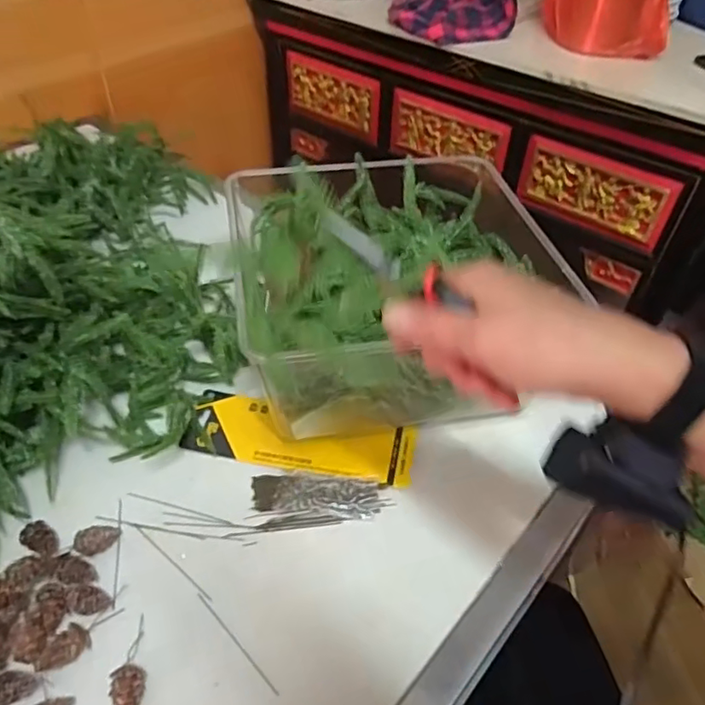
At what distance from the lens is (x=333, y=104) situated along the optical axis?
1.249 m

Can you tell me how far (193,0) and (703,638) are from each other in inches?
52.91

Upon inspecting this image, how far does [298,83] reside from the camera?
1270mm

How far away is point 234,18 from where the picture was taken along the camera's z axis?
1.214 meters

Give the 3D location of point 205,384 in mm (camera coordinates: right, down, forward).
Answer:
(-157, 36, 603)

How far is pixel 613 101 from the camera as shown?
0.887m

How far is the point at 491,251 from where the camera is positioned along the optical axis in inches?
25.03

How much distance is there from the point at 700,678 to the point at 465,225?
2.077 feet

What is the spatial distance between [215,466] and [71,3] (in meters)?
0.882

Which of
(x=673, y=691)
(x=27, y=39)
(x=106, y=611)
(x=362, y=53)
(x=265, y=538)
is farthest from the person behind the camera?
(x=362, y=53)

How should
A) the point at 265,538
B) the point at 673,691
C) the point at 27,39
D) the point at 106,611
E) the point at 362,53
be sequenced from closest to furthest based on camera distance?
1. the point at 106,611
2. the point at 265,538
3. the point at 673,691
4. the point at 27,39
5. the point at 362,53

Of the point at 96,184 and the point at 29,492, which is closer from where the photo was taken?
the point at 29,492

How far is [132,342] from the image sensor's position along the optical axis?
0.569m

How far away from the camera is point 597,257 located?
1.045 m

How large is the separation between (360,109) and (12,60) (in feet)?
2.047

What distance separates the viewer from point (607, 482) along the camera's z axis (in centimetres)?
27.0

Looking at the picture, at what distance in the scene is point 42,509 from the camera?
1.631 feet

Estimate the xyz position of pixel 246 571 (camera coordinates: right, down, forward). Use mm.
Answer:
(-88, 182, 464)

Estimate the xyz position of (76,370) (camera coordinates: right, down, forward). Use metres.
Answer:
(-0.257, 0.018, 0.529)

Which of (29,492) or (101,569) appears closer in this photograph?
(101,569)

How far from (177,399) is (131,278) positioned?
18.6 centimetres

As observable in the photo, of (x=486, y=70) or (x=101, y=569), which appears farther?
(x=486, y=70)

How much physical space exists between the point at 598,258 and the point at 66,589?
96.4 cm
